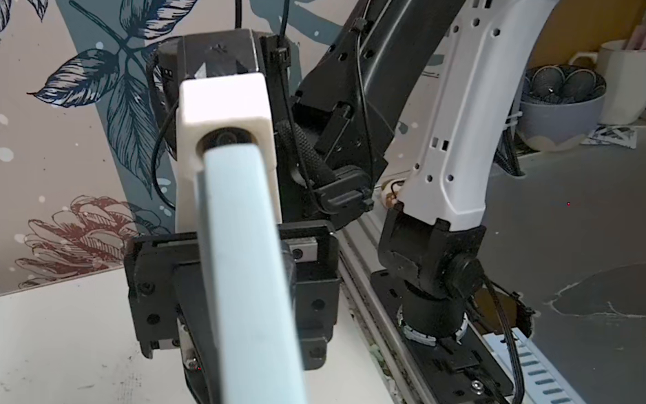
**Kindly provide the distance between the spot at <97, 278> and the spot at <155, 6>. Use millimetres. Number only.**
378

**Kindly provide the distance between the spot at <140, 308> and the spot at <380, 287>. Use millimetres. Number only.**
427

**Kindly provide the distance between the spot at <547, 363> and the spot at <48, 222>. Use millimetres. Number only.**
687

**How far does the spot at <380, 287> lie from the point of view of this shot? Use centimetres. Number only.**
60.4

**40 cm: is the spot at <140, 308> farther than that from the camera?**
no

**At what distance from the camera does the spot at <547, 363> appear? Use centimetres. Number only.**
52.2

